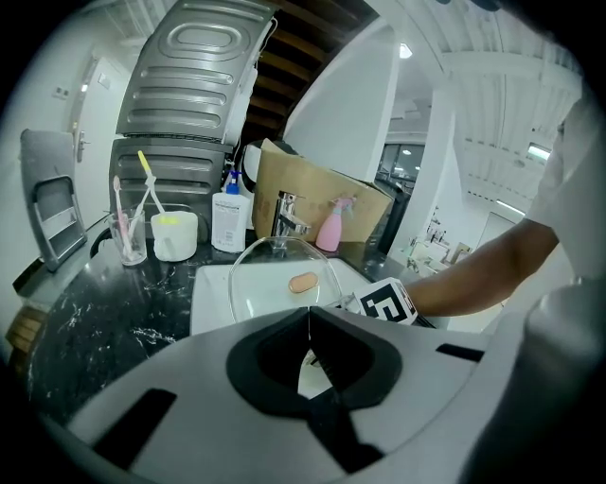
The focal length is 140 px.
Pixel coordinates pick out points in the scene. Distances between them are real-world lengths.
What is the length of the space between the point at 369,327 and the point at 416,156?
20.196 ft

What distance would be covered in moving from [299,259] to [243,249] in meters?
0.169

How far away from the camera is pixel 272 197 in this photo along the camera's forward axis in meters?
0.550

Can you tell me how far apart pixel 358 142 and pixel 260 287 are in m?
1.114

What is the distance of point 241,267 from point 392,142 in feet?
20.997

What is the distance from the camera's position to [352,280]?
0.424 m

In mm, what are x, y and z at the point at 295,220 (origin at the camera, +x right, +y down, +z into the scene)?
(-24, -45, 354)

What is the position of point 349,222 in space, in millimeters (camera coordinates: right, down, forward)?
(195, -70, 612)

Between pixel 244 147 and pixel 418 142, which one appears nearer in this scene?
pixel 244 147

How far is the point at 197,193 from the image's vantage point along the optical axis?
1.628ft

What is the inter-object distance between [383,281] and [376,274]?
0.305 meters

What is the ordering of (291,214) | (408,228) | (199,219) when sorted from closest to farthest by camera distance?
1. (291,214)
2. (199,219)
3. (408,228)

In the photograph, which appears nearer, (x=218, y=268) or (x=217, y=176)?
(x=218, y=268)

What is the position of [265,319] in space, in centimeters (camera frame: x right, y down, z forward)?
(-2.5, 5.1, 8.2)

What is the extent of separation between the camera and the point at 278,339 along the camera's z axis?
68 mm

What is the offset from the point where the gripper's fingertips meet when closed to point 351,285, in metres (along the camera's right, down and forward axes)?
(0.130, 0.086, 0.296)

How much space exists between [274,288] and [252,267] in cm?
7.8

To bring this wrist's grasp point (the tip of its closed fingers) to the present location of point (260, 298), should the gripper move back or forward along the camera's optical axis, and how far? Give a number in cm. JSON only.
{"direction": "forward", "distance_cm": 18.5}

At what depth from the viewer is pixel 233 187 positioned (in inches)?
12.01

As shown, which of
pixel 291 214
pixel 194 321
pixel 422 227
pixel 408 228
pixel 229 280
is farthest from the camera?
pixel 408 228

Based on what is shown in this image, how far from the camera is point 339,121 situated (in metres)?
1.034

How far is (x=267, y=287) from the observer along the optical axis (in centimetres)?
32.0

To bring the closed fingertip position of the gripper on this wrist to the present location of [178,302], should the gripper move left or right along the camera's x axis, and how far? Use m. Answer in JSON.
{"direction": "left", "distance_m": 0.208}

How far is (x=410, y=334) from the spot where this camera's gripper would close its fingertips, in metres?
0.071

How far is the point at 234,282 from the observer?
29.8cm

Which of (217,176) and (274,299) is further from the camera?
(217,176)

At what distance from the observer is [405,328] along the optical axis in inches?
2.37
